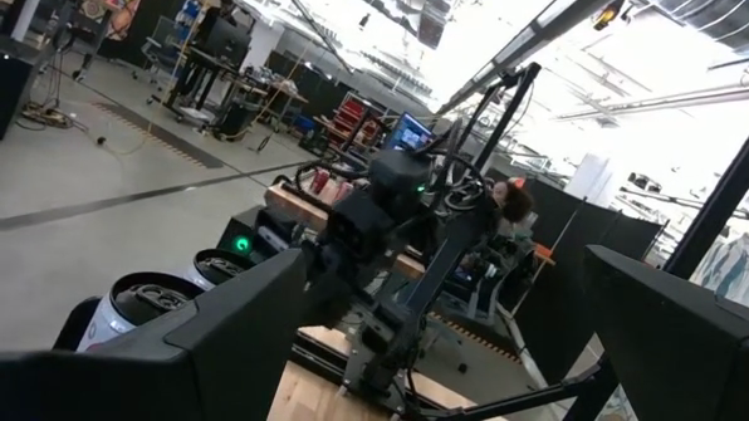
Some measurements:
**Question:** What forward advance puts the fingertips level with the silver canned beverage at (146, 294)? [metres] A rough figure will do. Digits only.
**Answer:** 0.09

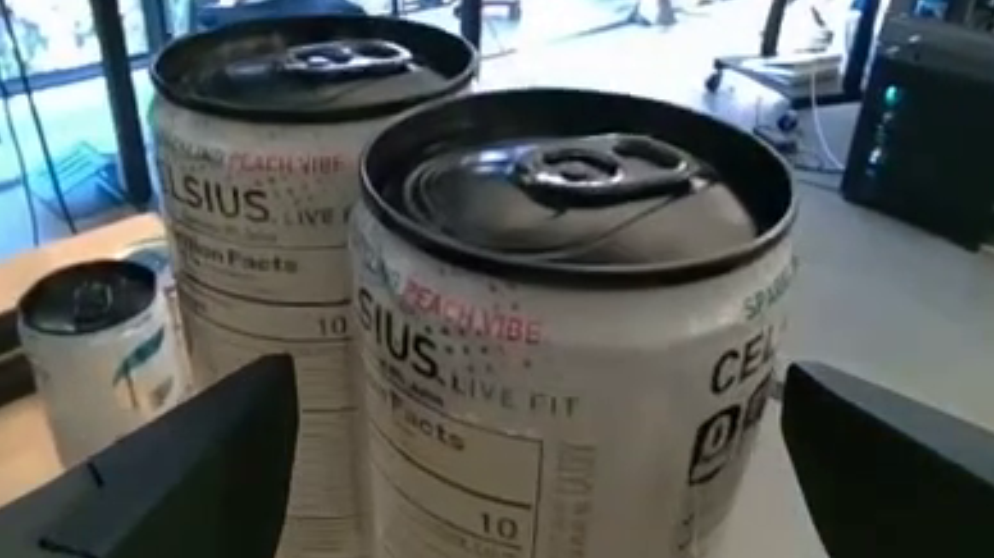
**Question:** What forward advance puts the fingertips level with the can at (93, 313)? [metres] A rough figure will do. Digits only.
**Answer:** 0.21

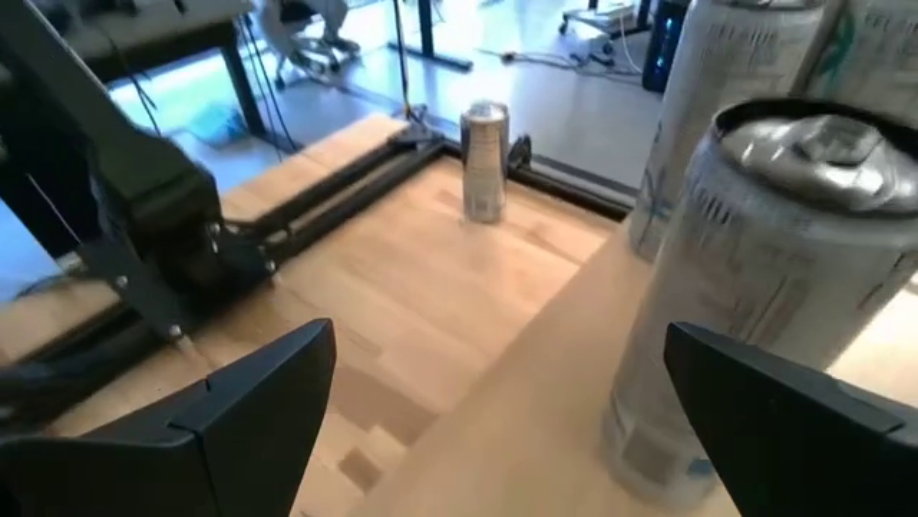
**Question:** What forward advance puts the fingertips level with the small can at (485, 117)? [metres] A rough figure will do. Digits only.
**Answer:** 0.42

